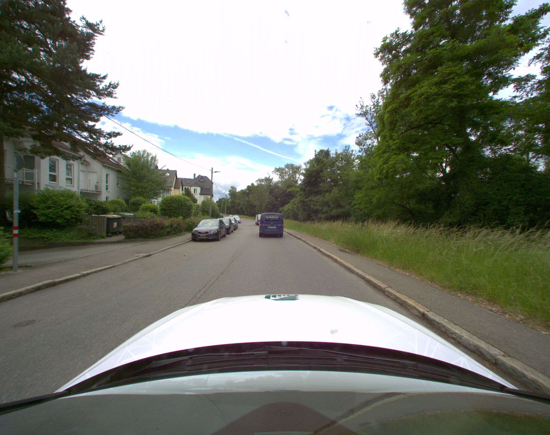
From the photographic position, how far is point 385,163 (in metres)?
10.7

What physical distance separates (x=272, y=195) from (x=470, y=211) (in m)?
55.7

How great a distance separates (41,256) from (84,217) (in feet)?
20.4

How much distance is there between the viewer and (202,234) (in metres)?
13.0

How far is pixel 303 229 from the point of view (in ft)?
67.8

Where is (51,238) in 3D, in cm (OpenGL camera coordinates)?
(-1183, -114, -1069)

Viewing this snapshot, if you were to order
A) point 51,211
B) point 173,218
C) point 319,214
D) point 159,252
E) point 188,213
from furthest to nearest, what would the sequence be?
point 319,214, point 188,213, point 173,218, point 51,211, point 159,252

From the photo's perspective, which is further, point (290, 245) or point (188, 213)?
point (188, 213)

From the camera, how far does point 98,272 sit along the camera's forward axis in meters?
6.01

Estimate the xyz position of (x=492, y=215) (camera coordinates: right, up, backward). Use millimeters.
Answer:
(10189, 24, -9815)

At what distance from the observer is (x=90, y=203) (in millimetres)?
13414

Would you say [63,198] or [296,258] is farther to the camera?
[63,198]

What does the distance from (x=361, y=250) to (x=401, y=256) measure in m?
2.28

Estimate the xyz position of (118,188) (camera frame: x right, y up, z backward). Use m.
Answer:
(-21.64, 3.65, -27.82)

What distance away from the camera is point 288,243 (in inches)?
484

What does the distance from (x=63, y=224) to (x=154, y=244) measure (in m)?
5.42

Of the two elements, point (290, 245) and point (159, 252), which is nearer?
point (159, 252)

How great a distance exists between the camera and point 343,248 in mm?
9539

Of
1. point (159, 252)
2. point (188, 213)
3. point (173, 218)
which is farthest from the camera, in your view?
point (188, 213)

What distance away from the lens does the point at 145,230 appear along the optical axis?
1178 centimetres

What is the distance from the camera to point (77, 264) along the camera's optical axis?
6.33 metres

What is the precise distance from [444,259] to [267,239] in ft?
35.1

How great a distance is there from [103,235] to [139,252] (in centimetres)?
541
